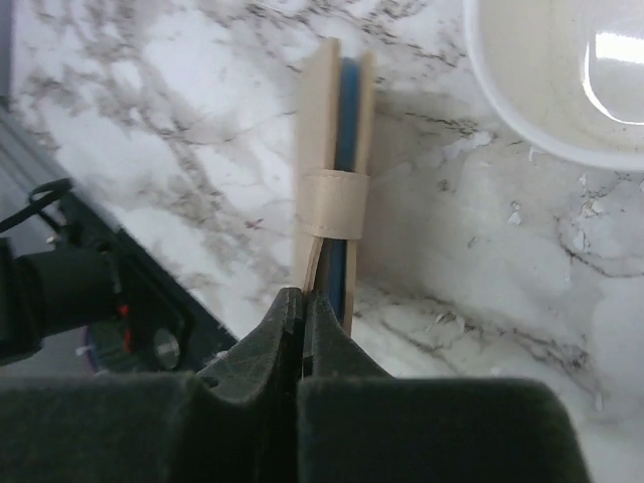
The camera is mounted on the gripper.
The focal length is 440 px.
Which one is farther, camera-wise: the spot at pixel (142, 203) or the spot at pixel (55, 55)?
The spot at pixel (55, 55) is the farther one.
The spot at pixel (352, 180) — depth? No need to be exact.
14 cm from the camera.
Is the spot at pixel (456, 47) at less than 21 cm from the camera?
yes
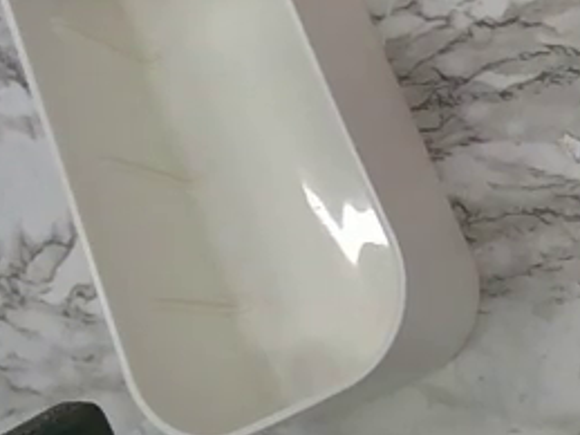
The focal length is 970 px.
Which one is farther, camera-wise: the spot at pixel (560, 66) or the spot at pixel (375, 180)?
The spot at pixel (560, 66) is the farther one.
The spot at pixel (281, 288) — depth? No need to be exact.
38 cm from the camera.
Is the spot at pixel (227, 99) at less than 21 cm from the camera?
no
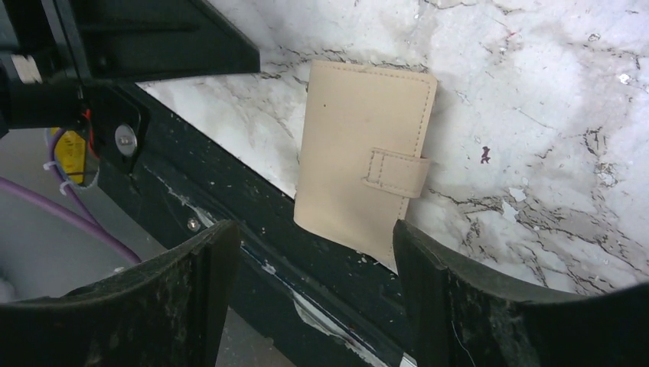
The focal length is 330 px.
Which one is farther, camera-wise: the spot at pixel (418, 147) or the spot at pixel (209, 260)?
The spot at pixel (418, 147) is the farther one.
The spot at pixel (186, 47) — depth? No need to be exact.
16 cm from the camera.
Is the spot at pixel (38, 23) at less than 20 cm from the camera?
yes
